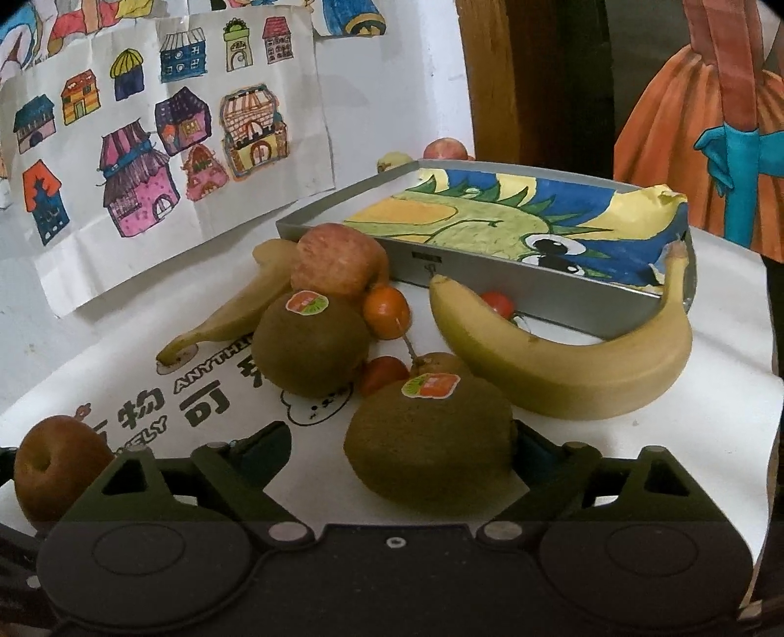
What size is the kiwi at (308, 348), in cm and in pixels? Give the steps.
Actual size ≈ 5.3 cm
Opposite edges: (290, 392), (331, 297)
Apparent size = √((331 - 290)² + (392 - 297)²) = 103 px
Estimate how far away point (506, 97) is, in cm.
42.8
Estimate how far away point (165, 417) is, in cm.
19.7
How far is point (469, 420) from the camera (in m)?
0.118
